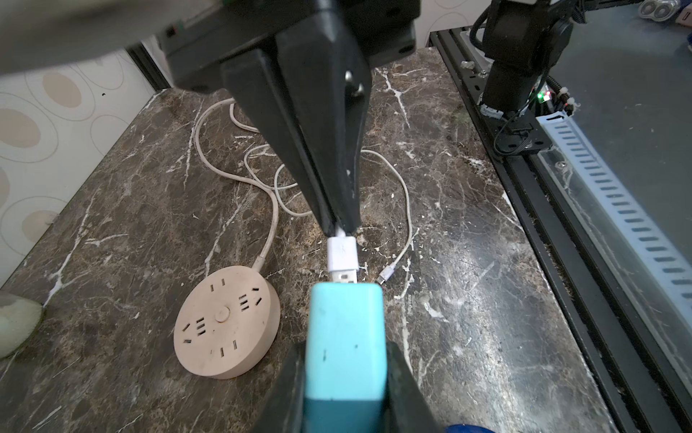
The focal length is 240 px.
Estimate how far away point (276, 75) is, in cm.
9.1
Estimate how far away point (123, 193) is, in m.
0.423
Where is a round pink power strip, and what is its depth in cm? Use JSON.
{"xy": [227, 323], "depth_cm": 24.1}
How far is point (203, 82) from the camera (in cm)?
10.0
